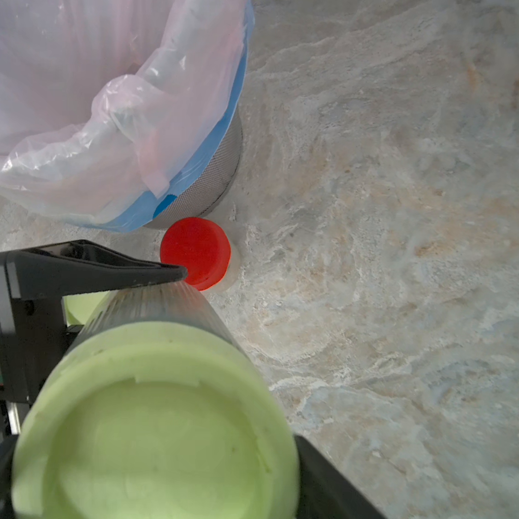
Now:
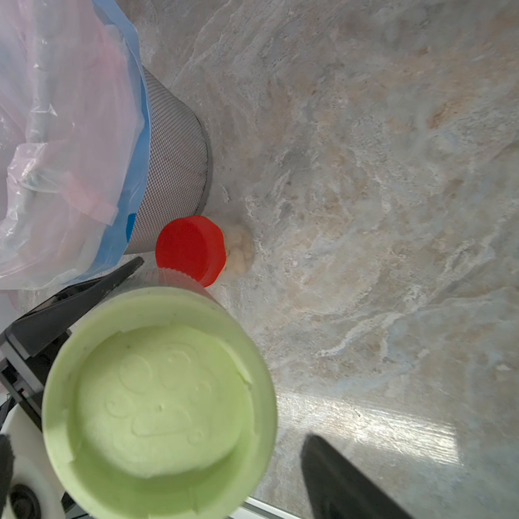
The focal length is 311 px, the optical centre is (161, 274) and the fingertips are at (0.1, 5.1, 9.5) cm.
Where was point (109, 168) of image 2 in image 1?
[182, 143]
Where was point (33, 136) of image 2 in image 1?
[150, 75]
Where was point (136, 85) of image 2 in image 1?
[237, 76]
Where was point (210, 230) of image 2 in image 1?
[224, 245]
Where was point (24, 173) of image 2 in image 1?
[122, 106]
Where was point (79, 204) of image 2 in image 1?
[142, 163]
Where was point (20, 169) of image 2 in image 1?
[120, 100]
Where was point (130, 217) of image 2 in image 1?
[169, 197]
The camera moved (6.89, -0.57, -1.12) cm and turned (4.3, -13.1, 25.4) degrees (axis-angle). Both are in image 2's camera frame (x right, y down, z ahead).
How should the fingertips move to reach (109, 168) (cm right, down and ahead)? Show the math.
In image 1: (182, 143)
Lens distortion: small
With the camera's turn undone = (182, 143) rotated by (-4.3, 13.1, -25.4) degrees = (198, 155)
Shift in x = 198 - 109 = 89 px
Pixels from centre = 198 - 161 = 37 px
Depth = (focal length · move right - pixels from centre · move ahead) / shift = (311 · 6.89 - 37 · (-1.12)) / 89 = (2142.79 - (-41.44)) / 89 = 2184.23 / 89 = 24.5 cm
Right of the camera ≈ -4.0 cm
Down from the camera ≈ -7.8 cm
Offset = (right, down, depth) - fingertips = (-4.0, -7.8, 24.5) - (0.1, 5.1, 9.5) = (-4.1, -12.9, 15.0) cm
If I closed now, would that point be between the fingertips? no
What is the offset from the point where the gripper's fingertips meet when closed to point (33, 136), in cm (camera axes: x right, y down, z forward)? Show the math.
In image 1: (150, 75)
Lens distortion: small
With the camera's turn undone = (150, 75) rotated by (-4.3, 13.1, -25.4) degrees = (143, 115)
Shift in x = 143 - 33 = 110 px
Pixels from centre = 143 - 161 = -18 px
Depth = (focal length · move right - pixels from centre · move ahead) / shift = (311 · 6.89 - (-18) · (-1.12)) / 110 = (2142.79 - 20.16) / 110 = 2122.63 / 110 = 19.3 cm
Right of the camera ≈ -7.9 cm
Down from the camera ≈ -8.0 cm
Offset = (right, down, depth) - fingertips = (-7.9, -8.0, 19.3) - (0.1, 5.1, 9.5) = (-8.0, -13.1, 9.8) cm
If I closed now, would that point be between the fingertips? no
